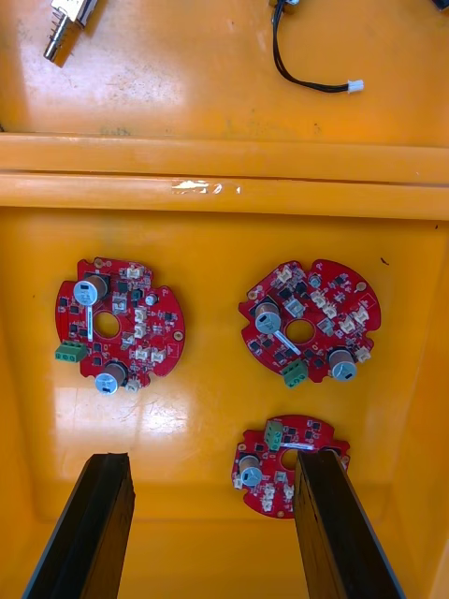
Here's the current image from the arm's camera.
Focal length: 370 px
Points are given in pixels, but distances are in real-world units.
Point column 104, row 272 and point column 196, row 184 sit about 0.102 m from each other.
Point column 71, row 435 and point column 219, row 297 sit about 0.165 m from each other.
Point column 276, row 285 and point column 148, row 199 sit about 0.107 m from each other.
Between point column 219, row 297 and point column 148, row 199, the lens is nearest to point column 148, row 199.
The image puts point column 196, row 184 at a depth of 0.166 m.
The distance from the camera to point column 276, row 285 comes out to 0.239 m.
